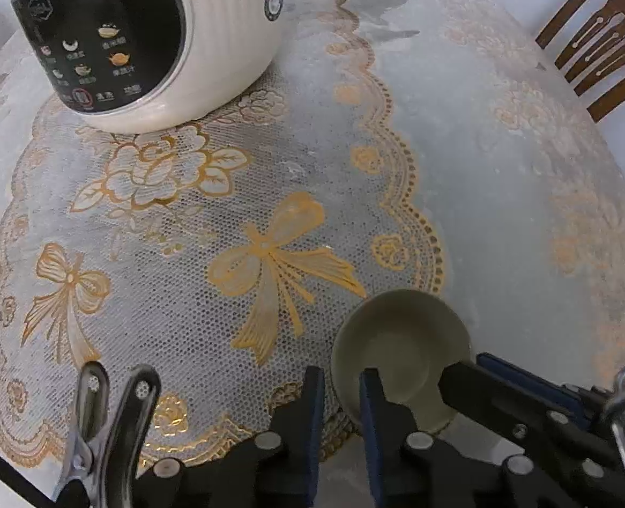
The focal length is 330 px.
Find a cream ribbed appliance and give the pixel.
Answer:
(222, 6)

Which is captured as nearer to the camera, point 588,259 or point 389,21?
point 588,259

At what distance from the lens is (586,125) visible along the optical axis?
0.24m

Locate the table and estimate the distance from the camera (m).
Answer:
[511,205], 0.184 m

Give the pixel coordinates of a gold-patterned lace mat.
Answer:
(163, 258)

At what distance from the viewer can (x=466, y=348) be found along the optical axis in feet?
0.40

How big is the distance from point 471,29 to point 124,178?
36.4 centimetres

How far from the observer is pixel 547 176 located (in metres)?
0.20

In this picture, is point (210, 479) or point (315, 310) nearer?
point (210, 479)

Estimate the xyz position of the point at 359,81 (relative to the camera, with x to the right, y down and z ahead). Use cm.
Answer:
(3.1, -12.5, 21.3)

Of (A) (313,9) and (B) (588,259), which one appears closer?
(B) (588,259)

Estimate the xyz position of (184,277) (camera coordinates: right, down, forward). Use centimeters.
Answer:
(-6.4, 1.0, 15.6)

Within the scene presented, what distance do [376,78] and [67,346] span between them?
263mm

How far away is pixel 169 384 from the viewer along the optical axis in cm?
13.6

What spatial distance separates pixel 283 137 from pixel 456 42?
21.9 cm

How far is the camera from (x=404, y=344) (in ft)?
0.45

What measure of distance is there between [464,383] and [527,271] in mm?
107

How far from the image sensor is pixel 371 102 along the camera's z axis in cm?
20.5

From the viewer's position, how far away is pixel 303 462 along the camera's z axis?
0.07 m

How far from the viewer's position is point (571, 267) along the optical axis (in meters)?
0.17
